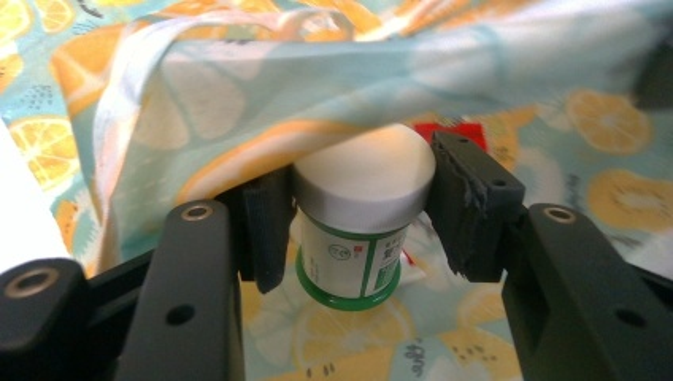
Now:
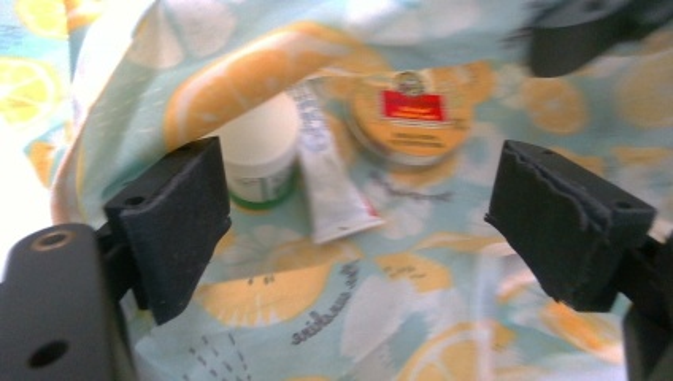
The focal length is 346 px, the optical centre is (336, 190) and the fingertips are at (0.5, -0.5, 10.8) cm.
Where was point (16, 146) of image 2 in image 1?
[43, 205]
